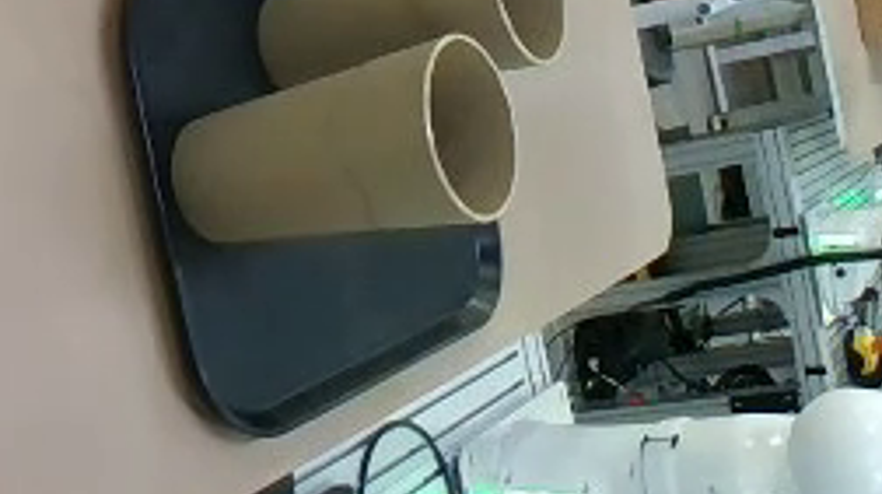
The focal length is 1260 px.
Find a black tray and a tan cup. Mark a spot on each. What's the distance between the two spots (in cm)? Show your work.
Black tray: at (292, 324), depth: about 68.1 cm
Tan cup: at (393, 141), depth: about 54.9 cm
Offset in the image plane: about 12.4 cm
Depth offset = 68.1 - 54.9 = 13.2 cm
Distance = sqrt(offset in the image plane^2 + depth offset^2) = sqrt(12.4^2 + 13.2^2) = 18.1 cm
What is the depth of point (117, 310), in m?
0.567
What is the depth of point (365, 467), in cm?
96.3
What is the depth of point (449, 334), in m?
0.818
